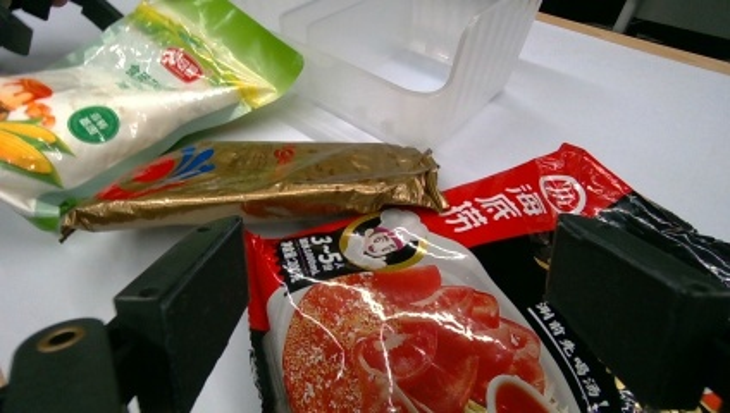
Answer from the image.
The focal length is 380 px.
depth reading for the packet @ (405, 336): 0.135 m
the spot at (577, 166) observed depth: 0.207 m
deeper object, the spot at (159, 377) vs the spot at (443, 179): the spot at (443, 179)
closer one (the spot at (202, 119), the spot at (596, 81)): the spot at (202, 119)
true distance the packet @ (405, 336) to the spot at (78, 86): 0.258 m
